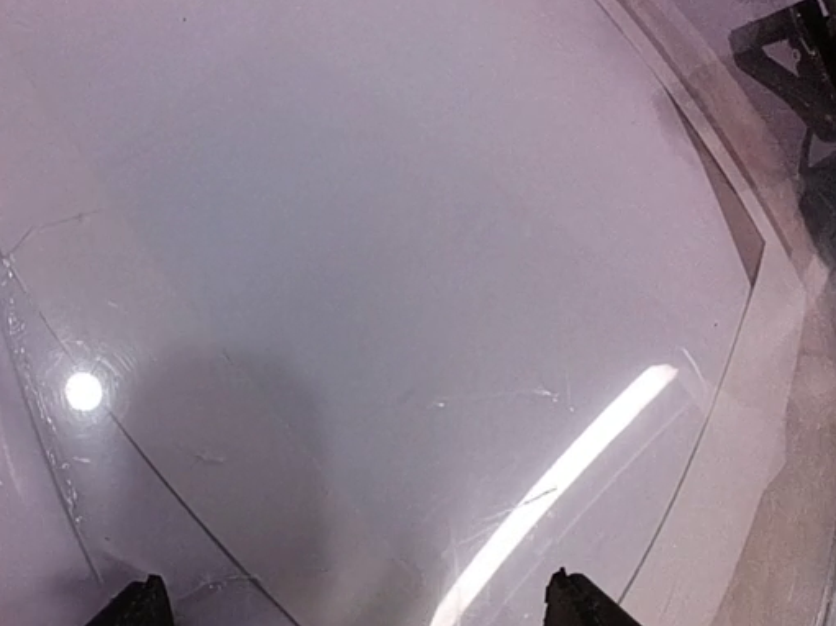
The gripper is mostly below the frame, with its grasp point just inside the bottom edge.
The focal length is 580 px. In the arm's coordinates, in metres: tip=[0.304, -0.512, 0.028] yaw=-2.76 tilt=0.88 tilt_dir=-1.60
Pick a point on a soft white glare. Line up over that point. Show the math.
Soft white glare: at (615, 418)
Where the gripper would land: (320, 600)
Offset right in the picture ≈ 0.093 m
Offset up in the picture ≈ 0.041 m
Picture right, in the arm's axes = (cos(yaw), sin(yaw)) = (cos(-2.76), sin(-2.76)) = (-0.928, -0.372)
Picture up, in the arm's axes = (-sin(yaw), cos(yaw)) = (0.372, -0.928)
Move = offset right * picture right + offset up * picture up = 0.093 * (-0.928, -0.372) + 0.041 * (0.372, -0.928) = (-0.071, -0.073) m
New position = tip + move = (0.304, -0.512) + (-0.071, -0.073) = (0.233, -0.585) m
Distance to move = sqrt((-0.071)^2 + (-0.073)^2) = 0.102 m
Already lined up (within 0.02 m)? 0.102 >= 0.02, so no
